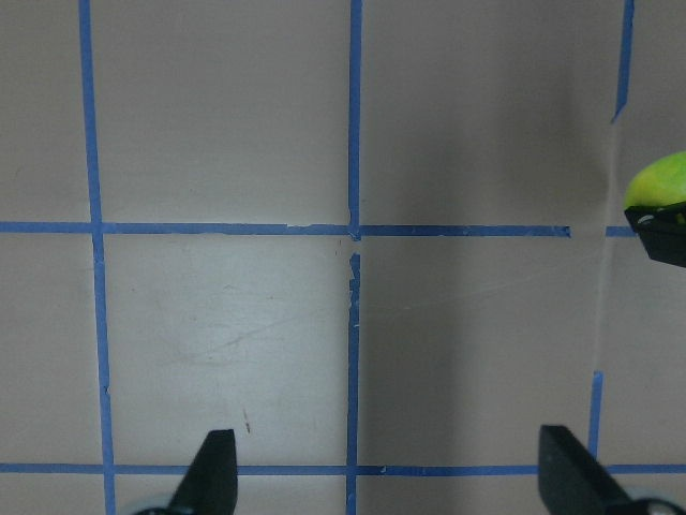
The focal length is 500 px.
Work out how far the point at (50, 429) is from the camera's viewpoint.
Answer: 48.7 centimetres.
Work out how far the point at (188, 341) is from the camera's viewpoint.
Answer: 47.7 centimetres.
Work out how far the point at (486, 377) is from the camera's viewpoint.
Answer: 48.5 centimetres.
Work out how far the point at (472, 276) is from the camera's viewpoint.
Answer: 47.2 centimetres.
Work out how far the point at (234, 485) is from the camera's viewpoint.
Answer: 14.3 centimetres.
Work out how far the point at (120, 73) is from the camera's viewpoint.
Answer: 44.4 centimetres.
